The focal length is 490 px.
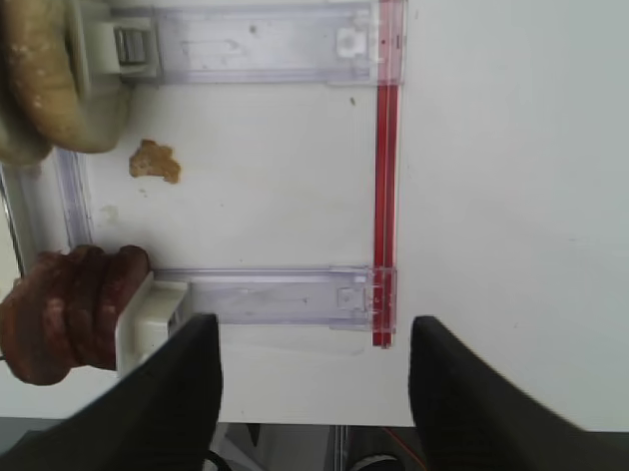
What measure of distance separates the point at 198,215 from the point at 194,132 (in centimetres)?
4.4

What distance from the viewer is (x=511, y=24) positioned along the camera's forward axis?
220 mm

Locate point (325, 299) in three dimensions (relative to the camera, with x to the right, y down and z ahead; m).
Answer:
(0.006, 0.036, 0.273)

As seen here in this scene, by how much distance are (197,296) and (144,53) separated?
13.1cm

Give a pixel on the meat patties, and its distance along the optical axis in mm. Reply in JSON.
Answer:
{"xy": [64, 312], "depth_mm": 219}

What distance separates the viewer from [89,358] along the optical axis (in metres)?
0.230

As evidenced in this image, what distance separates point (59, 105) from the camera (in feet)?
0.556

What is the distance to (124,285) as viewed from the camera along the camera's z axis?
225 millimetres

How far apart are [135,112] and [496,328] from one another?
224mm

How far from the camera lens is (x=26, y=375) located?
219 millimetres

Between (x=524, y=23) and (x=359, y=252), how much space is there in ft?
0.440

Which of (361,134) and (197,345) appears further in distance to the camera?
(361,134)

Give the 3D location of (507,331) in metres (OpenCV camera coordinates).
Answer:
(0.108, 0.054, 0.275)

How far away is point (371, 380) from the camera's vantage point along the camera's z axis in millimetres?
291

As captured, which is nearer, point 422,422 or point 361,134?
point 422,422

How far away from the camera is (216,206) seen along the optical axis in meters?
0.258

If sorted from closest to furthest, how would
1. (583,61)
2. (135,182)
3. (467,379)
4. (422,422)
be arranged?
(467,379), (422,422), (583,61), (135,182)

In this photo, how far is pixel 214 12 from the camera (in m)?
0.224
